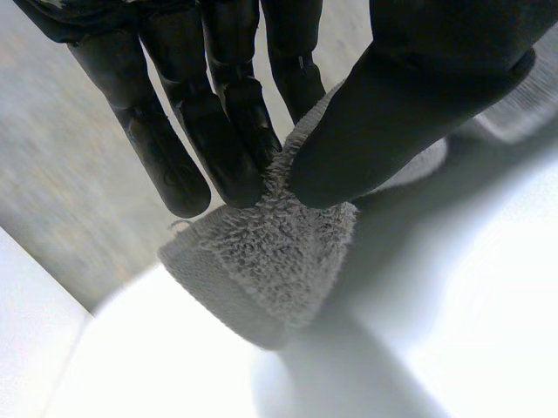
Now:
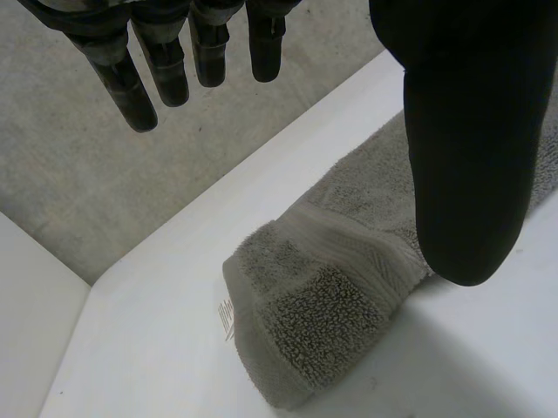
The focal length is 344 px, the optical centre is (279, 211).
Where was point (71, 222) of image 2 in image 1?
[76, 244]
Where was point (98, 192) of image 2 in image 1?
[107, 215]
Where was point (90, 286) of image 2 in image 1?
[88, 311]
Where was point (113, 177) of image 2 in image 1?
[125, 200]
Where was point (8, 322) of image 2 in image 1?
out of view
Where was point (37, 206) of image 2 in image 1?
[42, 226]
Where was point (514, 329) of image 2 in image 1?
out of view
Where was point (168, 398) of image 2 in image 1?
out of view
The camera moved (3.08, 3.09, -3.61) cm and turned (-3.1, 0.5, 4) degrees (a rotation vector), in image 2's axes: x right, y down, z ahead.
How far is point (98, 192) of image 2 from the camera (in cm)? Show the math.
Match in image 1: (107, 215)
Lens distortion: small
Corrected for the turn = (107, 215) rotated by (3.1, -0.5, -4) degrees = (103, 209)
Disparity in y = 209 - 192 = 17 px
Pixels from centre = 209 - 211 = -2 px
Depth = (focal length * move down - pixels from centre * move ahead) / disparity = (344 * 3.09 - (-2) * (-3.61)) / 17 = (1062.96 - 7.22) / 17 = 1055.74 / 17 = 62.1 cm
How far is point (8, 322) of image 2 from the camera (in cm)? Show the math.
Match in image 1: out of view, so can't triangulate
Depth: about 42.5 cm
